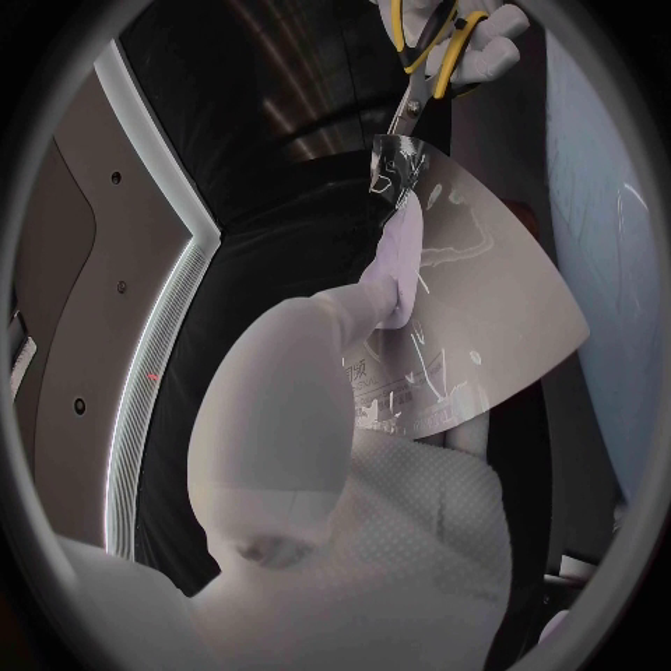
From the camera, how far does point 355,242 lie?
33.17 inches

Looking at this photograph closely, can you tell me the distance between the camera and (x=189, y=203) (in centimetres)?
84.1

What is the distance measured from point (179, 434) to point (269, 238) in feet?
3.13

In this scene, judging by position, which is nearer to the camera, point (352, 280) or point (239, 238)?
point (352, 280)

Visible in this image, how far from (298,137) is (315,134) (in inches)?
3.48

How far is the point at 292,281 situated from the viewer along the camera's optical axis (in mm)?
846

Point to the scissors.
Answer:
(424, 48)

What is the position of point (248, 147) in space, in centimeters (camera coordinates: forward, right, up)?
(76.2, -48.7, 81.4)

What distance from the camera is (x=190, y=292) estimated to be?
0.95m

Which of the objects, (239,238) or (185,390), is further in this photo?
(239,238)

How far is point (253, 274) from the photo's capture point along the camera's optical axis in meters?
0.93

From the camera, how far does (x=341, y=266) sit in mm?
813

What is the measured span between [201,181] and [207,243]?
1.086 feet

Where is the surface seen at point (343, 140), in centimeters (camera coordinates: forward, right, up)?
(79.8, 2.4, 82.4)

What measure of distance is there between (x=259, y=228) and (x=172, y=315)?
0.69 m

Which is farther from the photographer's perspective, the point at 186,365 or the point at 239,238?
the point at 239,238

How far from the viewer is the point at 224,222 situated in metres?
1.08

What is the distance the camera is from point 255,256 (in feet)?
3.22
